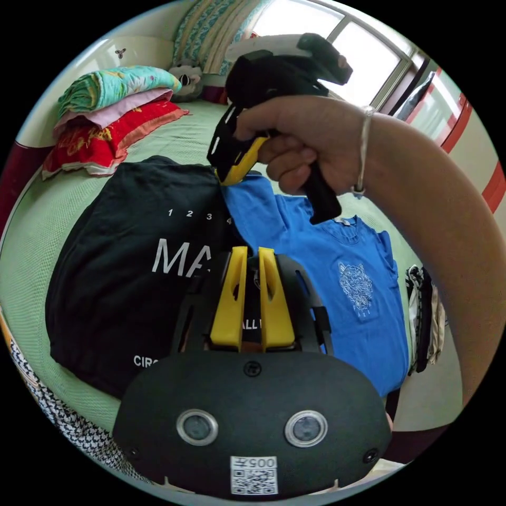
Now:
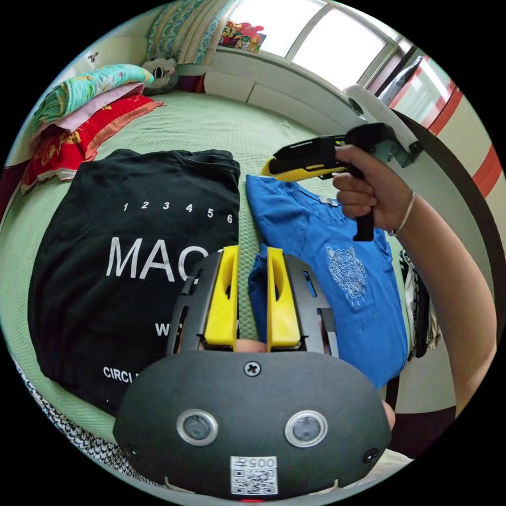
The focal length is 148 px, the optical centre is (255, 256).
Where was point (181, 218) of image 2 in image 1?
[223, 229]
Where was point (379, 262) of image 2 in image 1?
[385, 279]
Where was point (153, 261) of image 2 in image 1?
[198, 263]
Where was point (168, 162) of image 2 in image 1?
[207, 176]
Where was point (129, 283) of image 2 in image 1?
[174, 280]
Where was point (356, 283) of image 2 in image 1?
[362, 297]
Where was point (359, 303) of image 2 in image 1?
[365, 315]
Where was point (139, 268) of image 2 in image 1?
[187, 267]
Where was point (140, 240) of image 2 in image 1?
[188, 244]
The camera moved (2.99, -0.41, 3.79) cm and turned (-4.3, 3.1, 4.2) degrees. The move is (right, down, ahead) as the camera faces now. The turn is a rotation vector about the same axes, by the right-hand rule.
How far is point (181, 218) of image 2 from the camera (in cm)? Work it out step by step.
Same point in image 1: (223, 229)
Lens distortion: too large to triangulate
Depth by eye ≈ 16.6 cm
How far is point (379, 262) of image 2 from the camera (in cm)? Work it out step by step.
Same point in image 1: (385, 279)
Lens distortion: too large to triangulate
Depth by eye ≈ 37.6 cm
